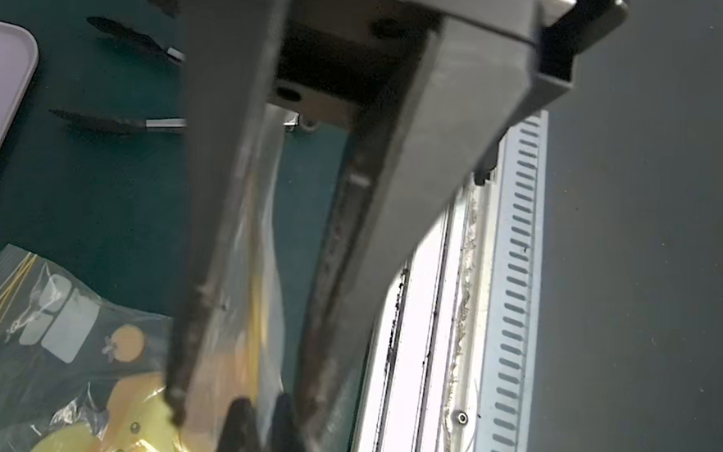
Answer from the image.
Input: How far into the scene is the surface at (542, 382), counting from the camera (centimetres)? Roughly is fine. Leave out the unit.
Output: 52
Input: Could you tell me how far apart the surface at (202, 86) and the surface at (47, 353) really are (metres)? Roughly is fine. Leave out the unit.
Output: 0.42
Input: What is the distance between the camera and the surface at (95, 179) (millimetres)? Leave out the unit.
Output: 474
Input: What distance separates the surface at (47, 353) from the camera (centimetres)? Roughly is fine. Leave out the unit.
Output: 43
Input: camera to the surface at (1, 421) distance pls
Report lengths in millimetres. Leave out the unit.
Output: 412
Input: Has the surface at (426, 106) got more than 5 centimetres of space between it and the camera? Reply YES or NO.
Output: YES.
